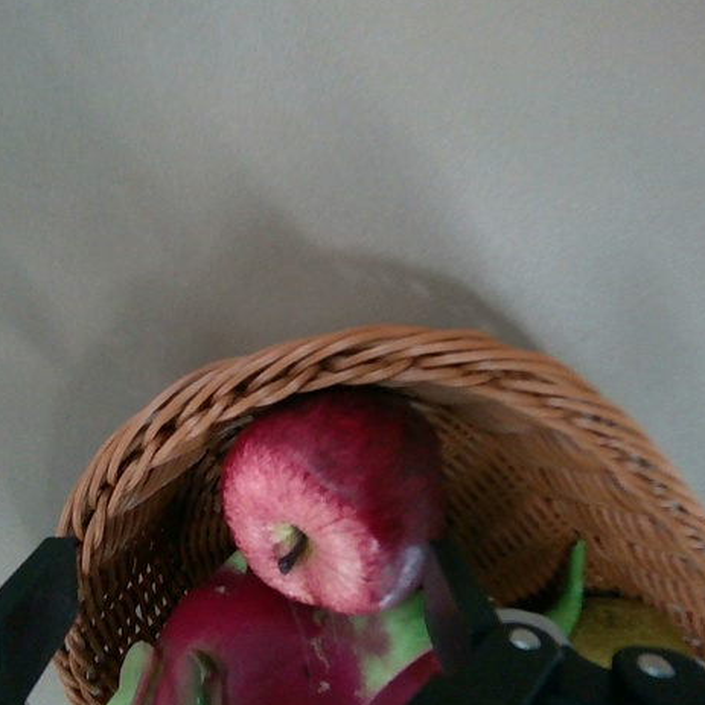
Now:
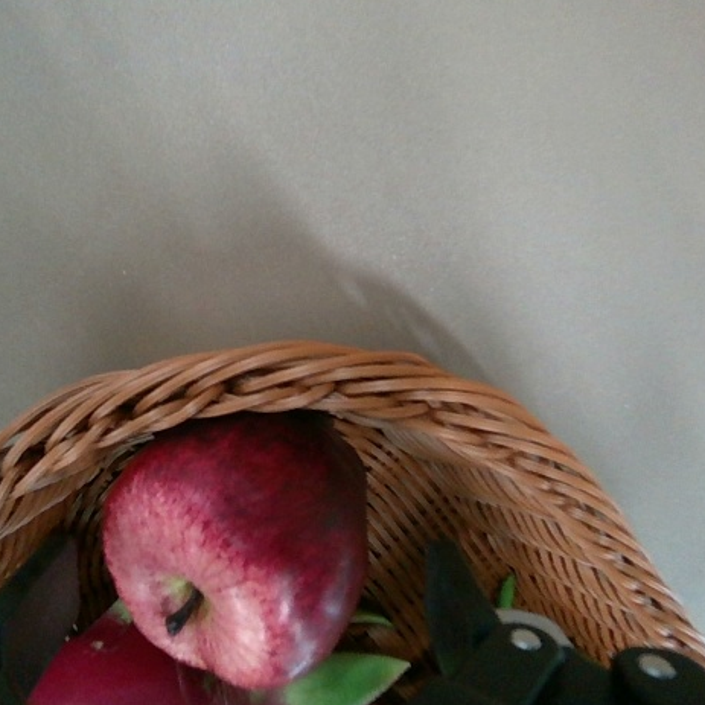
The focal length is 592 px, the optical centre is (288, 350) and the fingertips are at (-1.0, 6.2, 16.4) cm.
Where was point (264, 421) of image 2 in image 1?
[347, 393]
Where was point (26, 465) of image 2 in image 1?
[161, 439]
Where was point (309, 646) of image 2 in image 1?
[398, 573]
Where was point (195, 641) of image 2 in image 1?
[303, 578]
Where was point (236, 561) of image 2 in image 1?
[332, 503]
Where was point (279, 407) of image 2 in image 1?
[366, 380]
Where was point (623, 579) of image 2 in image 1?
[680, 526]
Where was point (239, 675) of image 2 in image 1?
[342, 601]
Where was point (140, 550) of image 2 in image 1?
[254, 502]
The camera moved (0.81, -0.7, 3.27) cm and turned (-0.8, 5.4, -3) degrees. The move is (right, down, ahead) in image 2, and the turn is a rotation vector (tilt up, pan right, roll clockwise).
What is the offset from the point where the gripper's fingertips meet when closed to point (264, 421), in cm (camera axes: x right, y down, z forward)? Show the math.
Match in image 1: (347, 393)
Lens distortion: small
Corrected for the turn = (347, 393) rotated by (0.8, -5.4, 3) degrees = (289, 386)
Disparity in y = 386 - 421 = -35 px
Pixels from centre = 386 - 350 = 36 px
Depth = (focal length × move down - pixels from centre × move ahead) / disparity = (592 × (-0.7) - 36 × 3.27) / (-35) = (-414.4 - 117.72) / (-35) = -532.12 / (-35) = 15.2 cm
Right of the camera = (x - centre x) × depth / focal length = (264 - 288) × 15.2 / 592 = -0.6 cm
Down from the camera = (y - centre y) × depth / focal length = (421 - 350) × 15.2 / 592 = 1.8 cm
Offset = (right, down, depth) - fingertips = (-0.6, 1.8, 15.2) - (-1.0, 6.2, 16.4) = (0.4, -4.4, -1.2) cm
If I closed now, would that point be between the fingertips? no
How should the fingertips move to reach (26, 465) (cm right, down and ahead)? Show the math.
Match in image 1: (161, 439)
Lens distortion: small
Corrected for the turn = (161, 439) rotated by (0.8, -5.4, 3) degrees = (97, 424)
Disparity in x = 97 - 26 = 71 px
Pixels from centre = 97 - 288 = -191 px
Depth = (focal length × move right - pixels from centre × move ahead) / disparity = (592 × 0.81 - (-191) × 3.27) / 71 = (479.52 - (-624.57)) / 71 = 1104.09 / 71 = 15.6 cm
Right of the camera = (x - centre x) × depth / focal length = (26 - 288) × 15.6 / 592 = -6.9 cm
Down from the camera = (y - centre y) × depth / focal length = (465 - 350) × 15.6 / 592 = 3.0 cm
Offset = (right, down, depth) - fingertips = (-6.9, 3.0, 15.6) - (-1.0, 6.2, 16.4) = (-5.9, -3.2, -0.8) cm
If I closed now, would that point be between the fingertips? no
